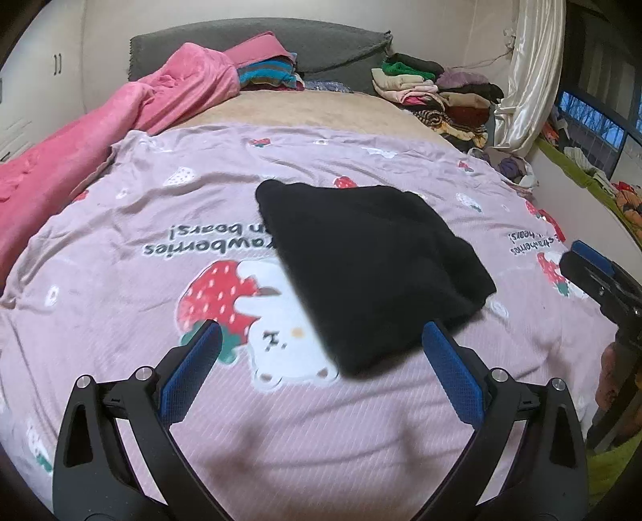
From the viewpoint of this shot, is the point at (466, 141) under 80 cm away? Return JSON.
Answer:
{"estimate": false}
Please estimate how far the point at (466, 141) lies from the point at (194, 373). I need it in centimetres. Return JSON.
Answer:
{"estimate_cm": 200.3}
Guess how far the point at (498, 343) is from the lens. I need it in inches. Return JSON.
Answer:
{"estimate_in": 8.6}
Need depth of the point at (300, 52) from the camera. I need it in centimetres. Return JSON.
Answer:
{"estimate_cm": 140.4}
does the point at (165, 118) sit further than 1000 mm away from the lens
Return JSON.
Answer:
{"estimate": false}
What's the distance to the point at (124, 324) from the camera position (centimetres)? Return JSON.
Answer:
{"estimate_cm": 18.6}
